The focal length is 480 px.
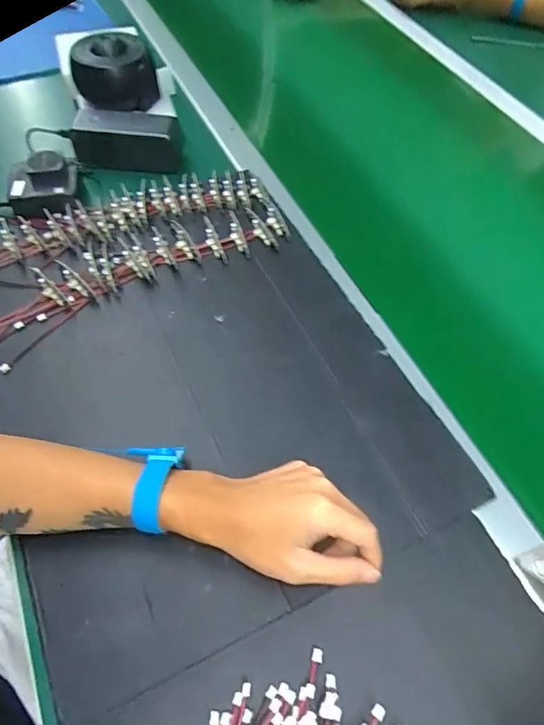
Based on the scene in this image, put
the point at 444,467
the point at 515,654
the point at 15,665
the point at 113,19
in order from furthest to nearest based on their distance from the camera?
the point at 113,19 > the point at 15,665 > the point at 444,467 > the point at 515,654

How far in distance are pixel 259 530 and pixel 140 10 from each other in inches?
32.59

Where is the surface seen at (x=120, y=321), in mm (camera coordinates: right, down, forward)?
(-154, -42, 484)

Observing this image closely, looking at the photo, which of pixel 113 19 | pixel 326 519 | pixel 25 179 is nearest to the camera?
pixel 326 519

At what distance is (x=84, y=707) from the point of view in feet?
1.037

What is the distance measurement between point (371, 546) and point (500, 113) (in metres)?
1.360

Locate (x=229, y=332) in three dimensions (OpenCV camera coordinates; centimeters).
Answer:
(-4.4, -3.1, 49.2)

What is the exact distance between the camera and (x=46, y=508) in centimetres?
33.6

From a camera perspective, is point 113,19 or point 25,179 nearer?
point 25,179

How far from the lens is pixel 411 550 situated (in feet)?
1.288

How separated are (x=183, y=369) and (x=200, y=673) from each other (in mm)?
248

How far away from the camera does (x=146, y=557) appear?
1.202 feet

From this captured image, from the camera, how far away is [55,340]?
0.468 m

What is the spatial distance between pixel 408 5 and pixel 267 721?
138.4 centimetres

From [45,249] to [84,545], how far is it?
1.072 feet

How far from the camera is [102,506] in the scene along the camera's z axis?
340 mm

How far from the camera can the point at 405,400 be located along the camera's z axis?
447mm

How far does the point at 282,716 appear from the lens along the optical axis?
0.312 m

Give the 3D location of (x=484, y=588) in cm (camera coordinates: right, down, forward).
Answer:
(16.9, 17.9, 37.9)

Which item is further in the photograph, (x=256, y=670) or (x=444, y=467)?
(x=444, y=467)

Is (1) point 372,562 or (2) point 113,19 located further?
(2) point 113,19

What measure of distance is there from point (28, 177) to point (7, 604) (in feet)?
1.531

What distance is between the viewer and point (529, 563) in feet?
1.241
